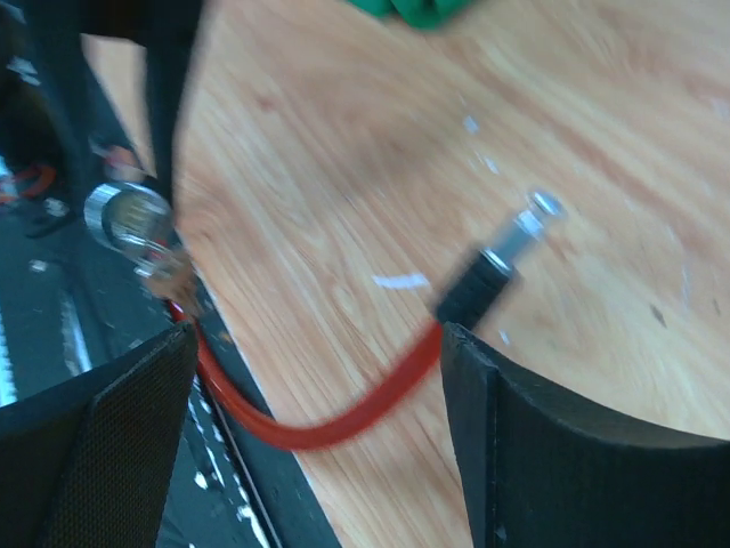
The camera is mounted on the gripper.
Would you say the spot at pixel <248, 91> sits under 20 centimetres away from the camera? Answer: nope
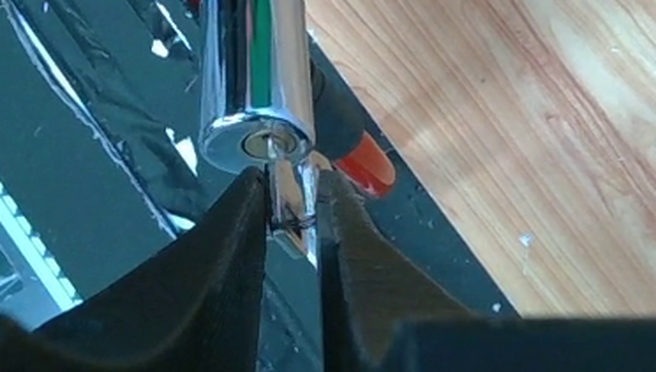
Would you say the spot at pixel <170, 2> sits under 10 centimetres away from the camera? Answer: nope
